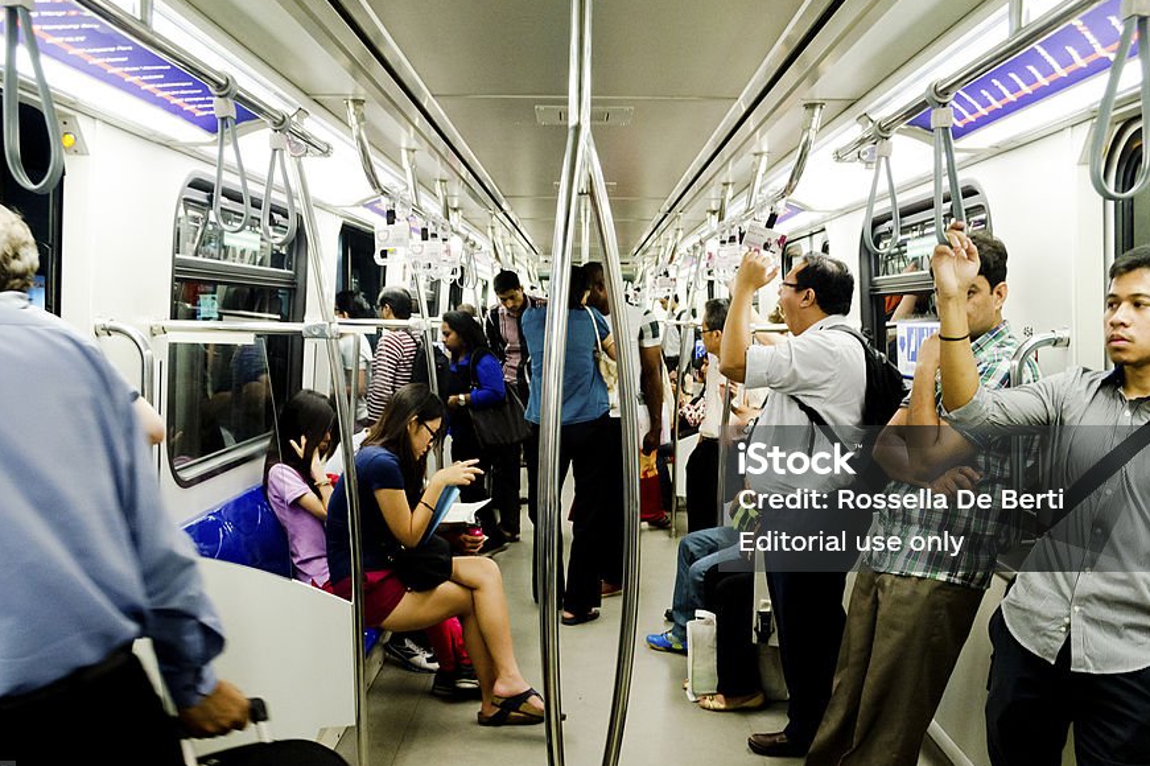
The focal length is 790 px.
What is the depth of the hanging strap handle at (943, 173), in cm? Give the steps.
Opposite edges: (935, 84), (945, 241)
Real size ≈ 36.6 cm
Size in the image = √((945 - 935)² + (241 - 84)²) = 157 px
Depth = focal length · real size / size in the image = 790 · 36.6 / 157 = 184.2 cm
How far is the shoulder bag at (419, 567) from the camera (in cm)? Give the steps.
Opposite edges: (397, 576), (453, 554)
Real size ≈ 21.3 cm
Size in the image = √((453 - 397)² + (576 - 554)²) = 60 px
Depth = focal length · real size / size in the image = 790 · 21.3 / 60 = 280.4 cm
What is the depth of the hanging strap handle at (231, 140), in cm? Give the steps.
Opposite edges: (230, 77), (229, 233)
Real size ≈ 36.7 cm
Size in the image = √((230 - 229)² + (233 - 77)²) = 156 px
Depth = focal length · real size / size in the image = 790 · 36.7 / 156 = 185.9 cm
